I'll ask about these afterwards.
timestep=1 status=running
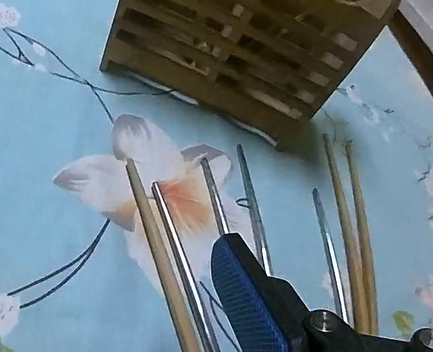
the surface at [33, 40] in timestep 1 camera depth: 9 inches
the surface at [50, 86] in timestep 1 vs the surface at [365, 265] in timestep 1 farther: the surface at [365, 265] in timestep 1
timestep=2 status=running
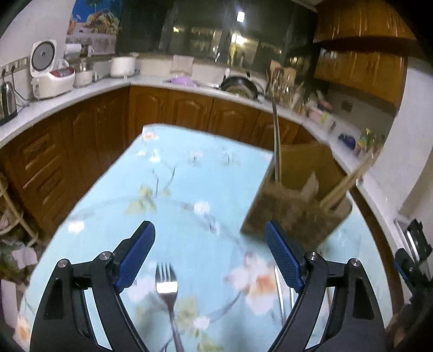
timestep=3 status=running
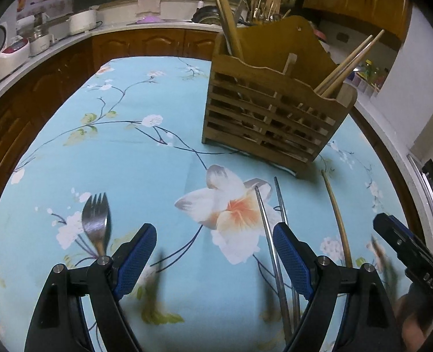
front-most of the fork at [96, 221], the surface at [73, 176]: the fork at [96, 221]
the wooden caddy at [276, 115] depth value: 7 inches
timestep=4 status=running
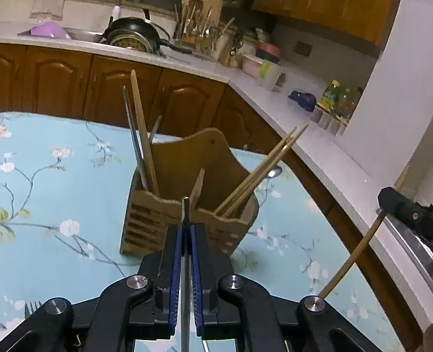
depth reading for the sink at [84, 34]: 52 inches
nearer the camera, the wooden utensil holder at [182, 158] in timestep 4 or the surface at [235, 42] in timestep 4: the wooden utensil holder at [182, 158] in timestep 4
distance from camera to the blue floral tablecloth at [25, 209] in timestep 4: 12 inches
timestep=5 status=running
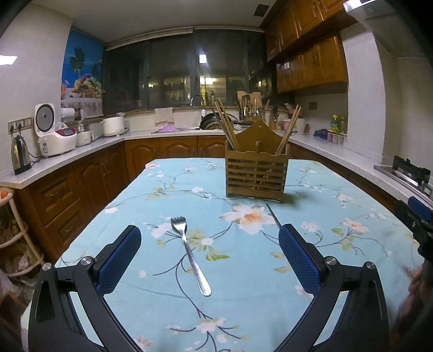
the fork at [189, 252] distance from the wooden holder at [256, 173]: 9 inches
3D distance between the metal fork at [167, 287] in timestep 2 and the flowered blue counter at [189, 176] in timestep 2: 10 inches
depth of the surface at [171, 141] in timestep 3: 8 inches
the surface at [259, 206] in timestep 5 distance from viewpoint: 14 inches
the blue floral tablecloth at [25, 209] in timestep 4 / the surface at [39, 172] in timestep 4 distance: 4 inches
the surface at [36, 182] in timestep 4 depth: 14 inches
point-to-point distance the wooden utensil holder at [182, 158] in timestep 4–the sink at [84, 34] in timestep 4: 59 inches
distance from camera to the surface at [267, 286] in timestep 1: 4 inches
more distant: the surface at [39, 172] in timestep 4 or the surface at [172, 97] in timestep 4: the surface at [172, 97] in timestep 4
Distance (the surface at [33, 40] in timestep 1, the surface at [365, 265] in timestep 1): 11 inches
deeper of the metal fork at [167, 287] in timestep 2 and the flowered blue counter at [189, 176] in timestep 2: the flowered blue counter
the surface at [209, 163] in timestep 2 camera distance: 17 inches
